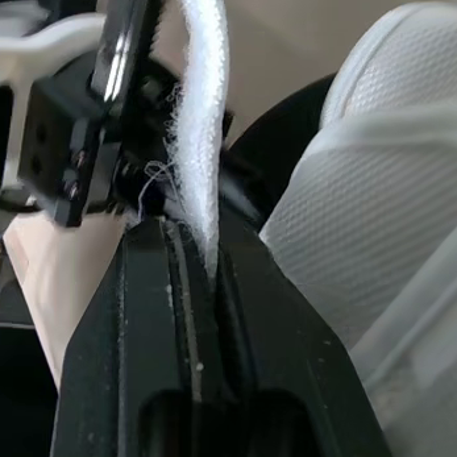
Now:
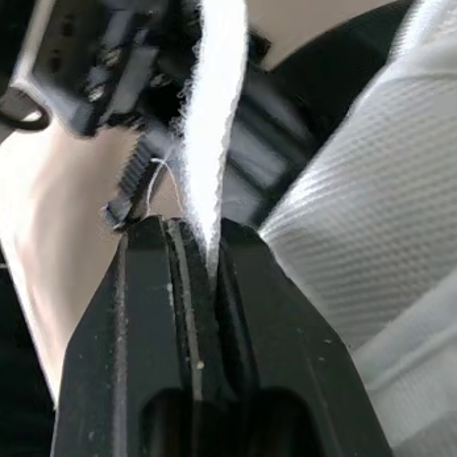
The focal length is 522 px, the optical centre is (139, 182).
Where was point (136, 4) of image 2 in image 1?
[94, 110]
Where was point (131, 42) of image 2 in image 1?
[95, 142]
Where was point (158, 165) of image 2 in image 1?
hidden
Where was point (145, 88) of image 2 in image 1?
[116, 177]
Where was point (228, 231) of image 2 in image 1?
on the gripper
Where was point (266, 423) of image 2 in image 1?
on the gripper
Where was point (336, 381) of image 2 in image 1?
on the gripper
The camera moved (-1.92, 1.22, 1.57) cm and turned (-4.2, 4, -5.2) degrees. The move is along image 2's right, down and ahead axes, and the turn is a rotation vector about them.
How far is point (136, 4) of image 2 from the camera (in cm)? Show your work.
Match in image 1: (94, 110)
Lens distortion: small
With the camera's turn undone = (94, 110) rotated by (4.2, -4, 5.2) degrees = (65, 64)
Shift in x = 65 - 136 = -71 px
Pixels from centre = 65 - 139 = -74 px
Depth = (focal length * move right - pixels from centre * move ahead) / shift = (522 * (-1.92) - (-74) * 1.57) / (-71) = (-1002.24 - (-116.18)) / (-71) = -886.06 / (-71) = 12.5 cm
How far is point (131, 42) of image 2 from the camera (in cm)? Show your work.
Match in image 1: (95, 142)
Lens distortion: small
With the camera's turn undone = (95, 142) rotated by (4.2, -4, 5.2) degrees = (63, 97)
Shift in x = 63 - 131 = -68 px
Pixels from centre = 63 - 139 = -76 px
Depth = (focal length * move right - pixels from centre * move ahead) / shift = (522 * (-1.92) - (-76) * 1.57) / (-68) = (-1002.24 - (-119.32)) / (-68) = -882.92 / (-68) = 13.0 cm
